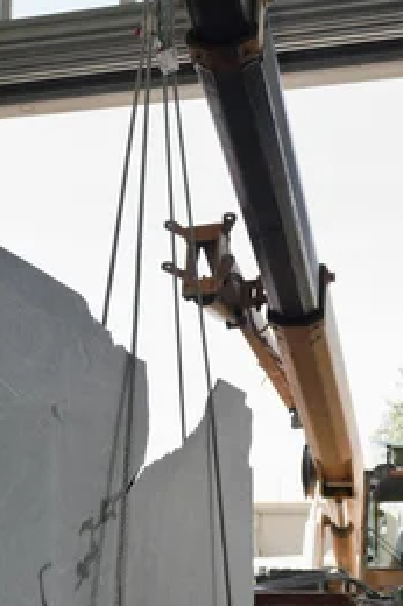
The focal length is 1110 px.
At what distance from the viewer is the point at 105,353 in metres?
2.48

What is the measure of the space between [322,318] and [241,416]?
2308mm

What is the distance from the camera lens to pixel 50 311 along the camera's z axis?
2.14m

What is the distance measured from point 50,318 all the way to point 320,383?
5476mm

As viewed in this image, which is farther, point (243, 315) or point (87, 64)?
point (87, 64)

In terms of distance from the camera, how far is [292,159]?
5.79 metres

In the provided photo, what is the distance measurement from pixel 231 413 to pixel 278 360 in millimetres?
3707

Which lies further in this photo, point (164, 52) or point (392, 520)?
point (392, 520)

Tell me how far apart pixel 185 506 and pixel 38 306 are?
1.40 metres

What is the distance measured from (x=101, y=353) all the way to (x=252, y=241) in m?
3.60

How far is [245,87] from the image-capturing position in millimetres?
5054

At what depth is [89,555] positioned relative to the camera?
2309mm

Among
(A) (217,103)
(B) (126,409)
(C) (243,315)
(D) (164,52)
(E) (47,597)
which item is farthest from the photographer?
(C) (243,315)

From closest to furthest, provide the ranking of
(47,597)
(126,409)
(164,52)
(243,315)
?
(47,597) → (126,409) → (164,52) → (243,315)

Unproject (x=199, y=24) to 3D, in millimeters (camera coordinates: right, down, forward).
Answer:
(-13, -1147, 4828)

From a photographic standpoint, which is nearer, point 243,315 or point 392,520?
point 243,315

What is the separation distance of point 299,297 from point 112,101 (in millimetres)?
3123

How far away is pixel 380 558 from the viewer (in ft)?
28.6

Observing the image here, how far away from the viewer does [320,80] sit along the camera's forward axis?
8577 millimetres

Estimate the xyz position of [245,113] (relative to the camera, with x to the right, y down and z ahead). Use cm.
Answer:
(20, -84, 516)

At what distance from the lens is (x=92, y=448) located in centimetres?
236

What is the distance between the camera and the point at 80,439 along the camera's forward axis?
228 centimetres

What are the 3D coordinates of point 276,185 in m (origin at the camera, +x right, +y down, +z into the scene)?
(0.36, -0.56, 5.55)
